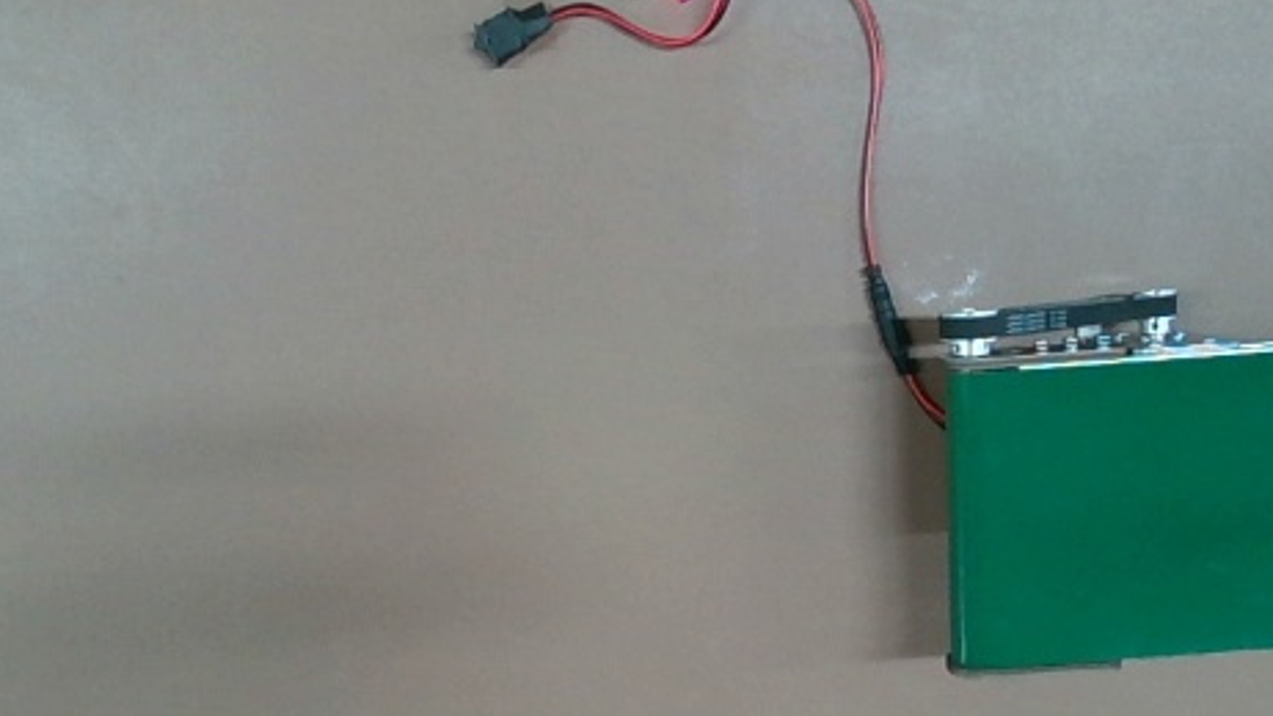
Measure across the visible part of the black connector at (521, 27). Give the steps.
Physical span ≈ 3.8 cm
Edges: (480, 49), (549, 14)
Span in the image = √((549 - 480)² + (49 - 14)²) = 77 px
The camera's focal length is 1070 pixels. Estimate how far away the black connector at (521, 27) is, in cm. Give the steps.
Depth = focal length · physical span / span in the image = 1070 · 3.8 / 77 = 52.8 cm
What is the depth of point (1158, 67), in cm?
53.0
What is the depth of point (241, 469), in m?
0.58
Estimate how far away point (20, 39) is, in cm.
53.7
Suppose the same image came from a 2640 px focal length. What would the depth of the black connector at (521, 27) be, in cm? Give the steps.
Depth = focal length · physical span / span in the image = 2640 · 3.8 / 77 = 130.3 cm
